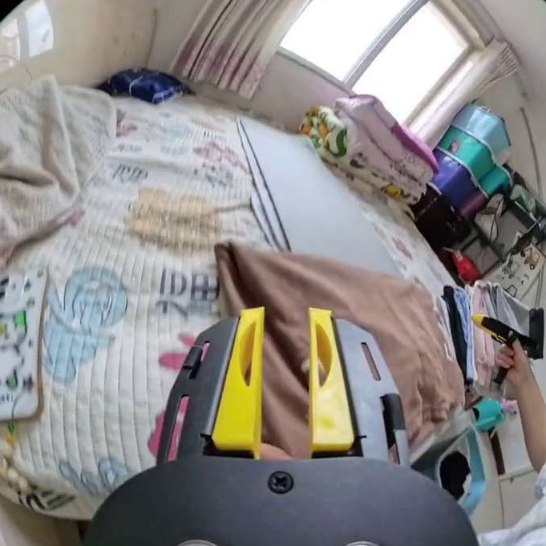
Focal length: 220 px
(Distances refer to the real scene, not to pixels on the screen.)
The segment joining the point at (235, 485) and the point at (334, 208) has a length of 37.6 in.
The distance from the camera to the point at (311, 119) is 71.1 in.
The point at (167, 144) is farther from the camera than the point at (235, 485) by 26.1 in.
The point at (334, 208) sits 35.4 in from the camera.
